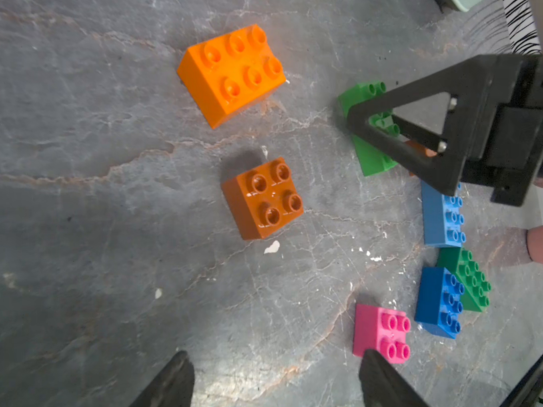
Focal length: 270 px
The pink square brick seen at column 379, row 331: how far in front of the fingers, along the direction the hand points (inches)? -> 2.3 inches
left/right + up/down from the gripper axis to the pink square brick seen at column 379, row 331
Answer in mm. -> right 67 millimeters / down 56 millimeters
